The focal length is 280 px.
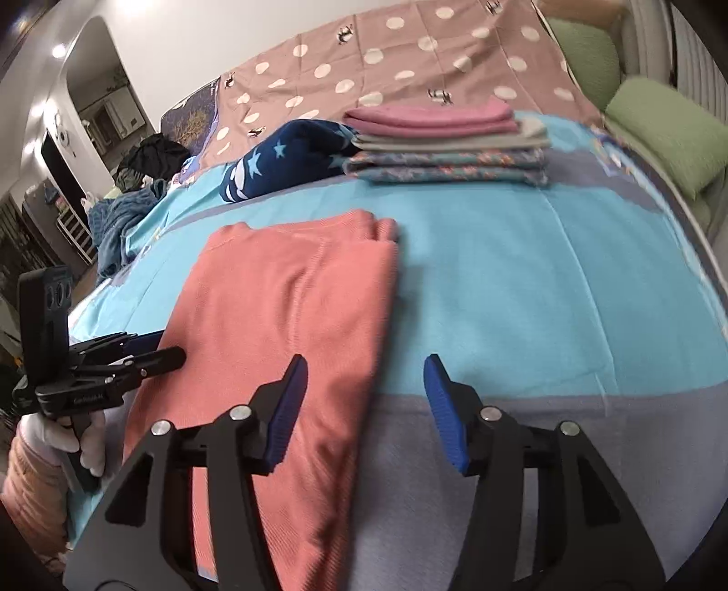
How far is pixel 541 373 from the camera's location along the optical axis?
12.4 centimetres

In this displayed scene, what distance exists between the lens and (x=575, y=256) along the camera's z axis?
0.173 m

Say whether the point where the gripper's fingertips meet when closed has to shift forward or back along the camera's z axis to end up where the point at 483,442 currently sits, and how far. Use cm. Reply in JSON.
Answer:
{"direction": "back", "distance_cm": 6.4}

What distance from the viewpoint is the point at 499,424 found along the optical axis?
0.218 ft

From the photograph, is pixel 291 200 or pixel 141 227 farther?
pixel 141 227

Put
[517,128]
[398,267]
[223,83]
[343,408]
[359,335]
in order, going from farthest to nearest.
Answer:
[223,83] > [517,128] > [398,267] > [359,335] > [343,408]

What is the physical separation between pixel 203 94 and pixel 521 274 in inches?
62.32

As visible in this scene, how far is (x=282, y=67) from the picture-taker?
0.860m

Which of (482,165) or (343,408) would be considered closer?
(343,408)

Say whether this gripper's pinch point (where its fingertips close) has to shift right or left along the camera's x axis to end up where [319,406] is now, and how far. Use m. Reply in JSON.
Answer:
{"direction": "left", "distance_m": 0.024}

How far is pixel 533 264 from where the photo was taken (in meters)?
0.174

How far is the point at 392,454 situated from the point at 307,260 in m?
0.142

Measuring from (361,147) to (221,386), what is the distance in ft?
0.898

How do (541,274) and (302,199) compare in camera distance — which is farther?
(302,199)

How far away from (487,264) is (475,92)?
736mm

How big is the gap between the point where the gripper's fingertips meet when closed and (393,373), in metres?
0.027

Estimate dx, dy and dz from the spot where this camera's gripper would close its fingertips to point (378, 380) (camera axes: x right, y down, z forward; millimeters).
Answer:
(7, 14, 19)

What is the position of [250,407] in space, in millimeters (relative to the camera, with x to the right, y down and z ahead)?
(-36, 37, 77)

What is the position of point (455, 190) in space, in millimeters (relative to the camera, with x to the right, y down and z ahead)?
(89, -96, 253)

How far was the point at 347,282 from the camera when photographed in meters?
0.178

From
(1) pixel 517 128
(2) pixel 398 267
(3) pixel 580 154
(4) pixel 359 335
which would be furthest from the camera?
(3) pixel 580 154

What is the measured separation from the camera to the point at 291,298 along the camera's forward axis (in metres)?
0.184

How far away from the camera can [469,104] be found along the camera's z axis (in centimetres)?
59.2

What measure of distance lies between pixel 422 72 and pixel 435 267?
835 mm

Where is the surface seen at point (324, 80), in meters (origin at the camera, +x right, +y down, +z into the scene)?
(-0.147, -0.760, 0.811)

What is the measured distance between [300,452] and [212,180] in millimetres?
829

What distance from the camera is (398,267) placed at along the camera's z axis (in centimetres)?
20.1
